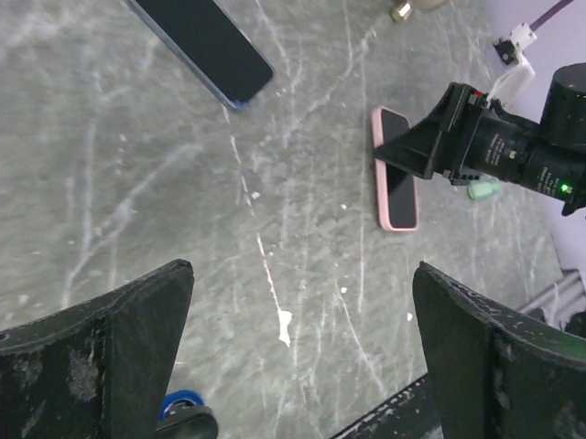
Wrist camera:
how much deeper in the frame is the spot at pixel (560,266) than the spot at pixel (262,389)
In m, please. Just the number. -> 0.38
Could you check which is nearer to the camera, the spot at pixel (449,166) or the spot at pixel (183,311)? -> spot at pixel (183,311)
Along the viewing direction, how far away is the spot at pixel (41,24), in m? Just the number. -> 0.33
